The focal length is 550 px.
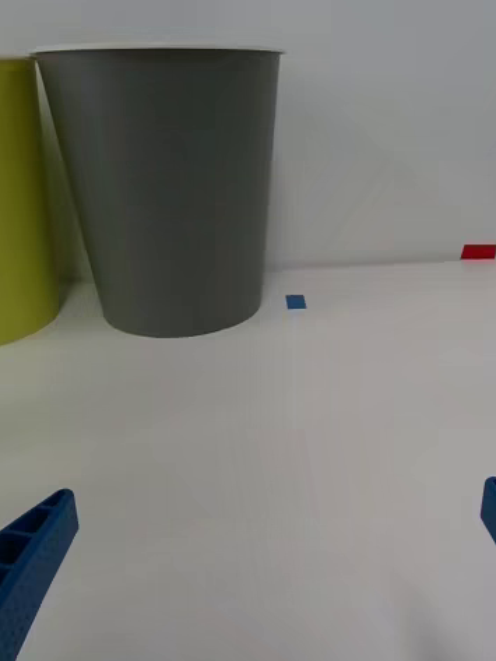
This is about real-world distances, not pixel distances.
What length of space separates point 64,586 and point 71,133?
12.87 inches

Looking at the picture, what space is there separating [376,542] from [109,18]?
0.525 meters

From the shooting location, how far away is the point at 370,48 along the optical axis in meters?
0.557

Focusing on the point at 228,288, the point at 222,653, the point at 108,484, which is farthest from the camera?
the point at 228,288

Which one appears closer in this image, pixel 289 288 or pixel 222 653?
pixel 222 653

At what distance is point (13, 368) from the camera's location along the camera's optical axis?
17.85 inches

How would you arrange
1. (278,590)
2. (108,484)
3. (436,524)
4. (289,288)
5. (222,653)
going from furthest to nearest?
1. (289,288)
2. (108,484)
3. (436,524)
4. (278,590)
5. (222,653)

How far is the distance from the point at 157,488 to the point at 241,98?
290 mm

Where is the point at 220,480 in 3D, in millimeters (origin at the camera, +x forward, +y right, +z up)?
(312, -16, -85)

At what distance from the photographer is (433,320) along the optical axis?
19.72 inches

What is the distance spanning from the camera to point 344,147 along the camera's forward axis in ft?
1.975

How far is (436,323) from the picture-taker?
494 mm

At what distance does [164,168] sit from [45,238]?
164 mm

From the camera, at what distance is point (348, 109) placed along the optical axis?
58.4cm

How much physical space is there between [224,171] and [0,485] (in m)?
0.275

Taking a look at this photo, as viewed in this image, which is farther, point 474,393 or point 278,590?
point 474,393

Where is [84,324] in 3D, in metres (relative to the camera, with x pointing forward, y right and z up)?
(0.530, -0.154, 0.005)

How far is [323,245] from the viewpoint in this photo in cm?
65.1

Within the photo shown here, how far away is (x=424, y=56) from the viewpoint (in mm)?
562

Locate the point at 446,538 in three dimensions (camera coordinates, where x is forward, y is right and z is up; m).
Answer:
(0.262, 0.098, -0.103)

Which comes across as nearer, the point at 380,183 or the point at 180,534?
the point at 180,534

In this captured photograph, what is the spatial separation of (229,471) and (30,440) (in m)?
0.135

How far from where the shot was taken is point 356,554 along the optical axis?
0.257 m
